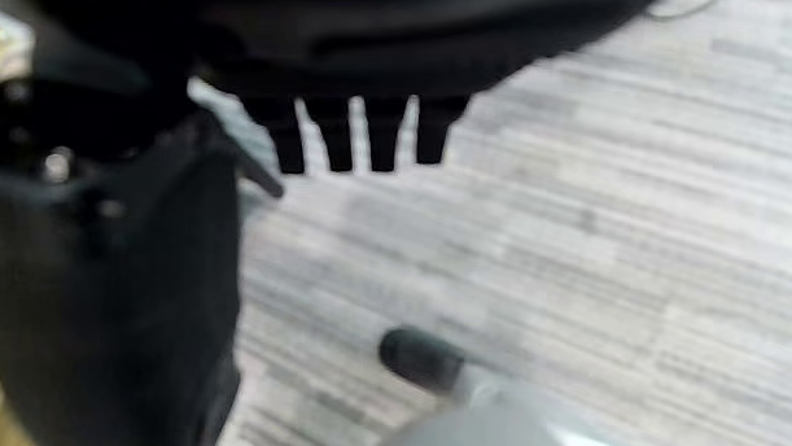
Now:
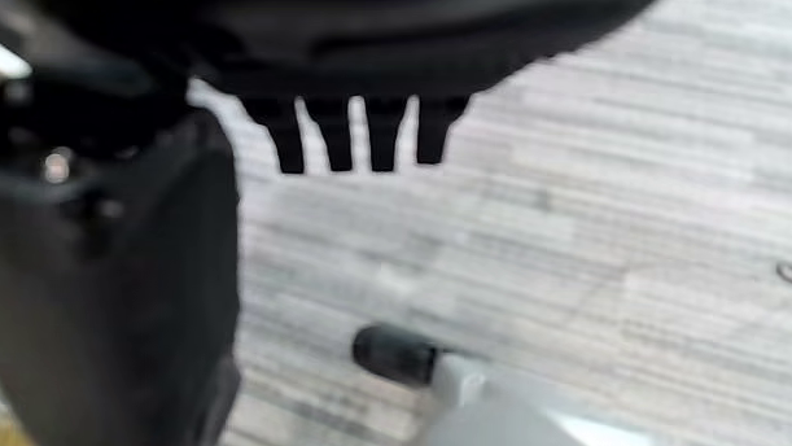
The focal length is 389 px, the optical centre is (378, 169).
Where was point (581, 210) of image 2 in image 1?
[626, 235]
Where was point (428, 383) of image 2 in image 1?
[450, 390]
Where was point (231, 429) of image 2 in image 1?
[257, 411]
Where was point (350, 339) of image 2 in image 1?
[378, 339]
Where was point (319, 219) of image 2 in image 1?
[357, 218]
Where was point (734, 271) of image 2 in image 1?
[784, 314]
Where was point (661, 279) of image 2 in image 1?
[705, 314]
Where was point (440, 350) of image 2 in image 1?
[466, 361]
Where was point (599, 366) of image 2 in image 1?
[630, 396]
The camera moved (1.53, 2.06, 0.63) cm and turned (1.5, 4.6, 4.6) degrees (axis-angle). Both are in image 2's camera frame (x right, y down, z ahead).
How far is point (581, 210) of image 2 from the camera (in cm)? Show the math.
In image 1: (626, 235)
Lens distortion: small
Corrected for the turn = (626, 235) rotated by (-1.5, -4.6, -4.6) degrees = (590, 224)
Shift in y = 224 - 210 = 14 px
Pixels from centre = 224 - 169 = 55 px
Depth = (focal length * move down - pixels from centre * move ahead) / shift = (389 * 2.06 - 55 * 0.63) / 14 = (801.34 - 34.65) / 14 = 766.69 / 14 = 54.8 cm
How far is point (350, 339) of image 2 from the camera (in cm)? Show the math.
In image 1: (378, 339)
Lens distortion: small
Corrected for the turn = (378, 339) rotated by (-1.5, -4.6, -4.6) degrees = (361, 352)
Shift in y = 352 - 339 = 13 px
Pixels from centre = 352 - 169 = 183 px
Depth = (focal length * move down - pixels from centre * move ahead) / shift = (389 * 2.06 - 183 * 0.63) / 13 = (801.34 - 115.29) / 13 = 686.05 / 13 = 52.8 cm
